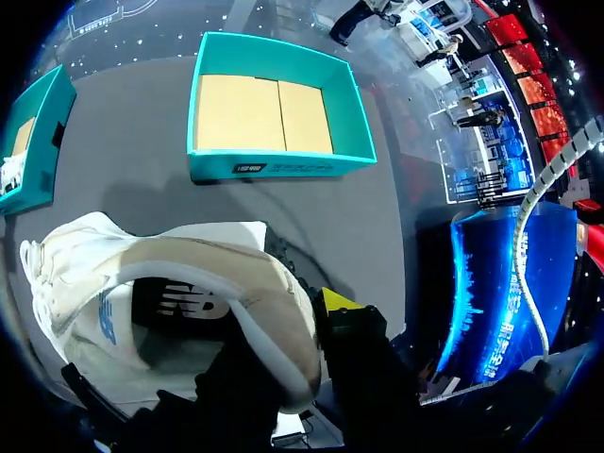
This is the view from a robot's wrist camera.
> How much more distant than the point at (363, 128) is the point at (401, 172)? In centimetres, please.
~171.8 centimetres.
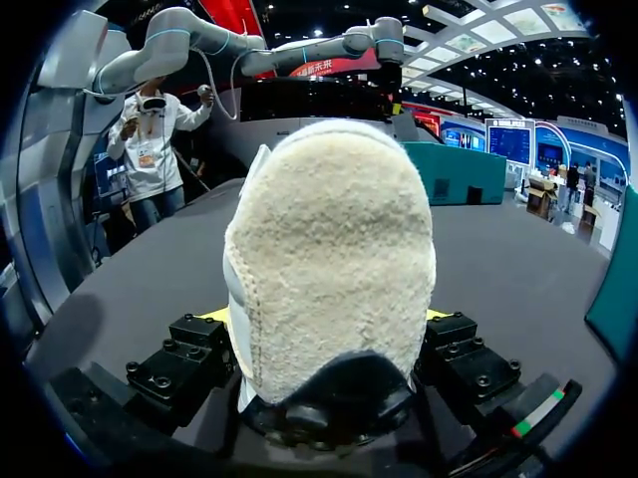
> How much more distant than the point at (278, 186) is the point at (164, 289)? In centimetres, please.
~11.8 centimetres.
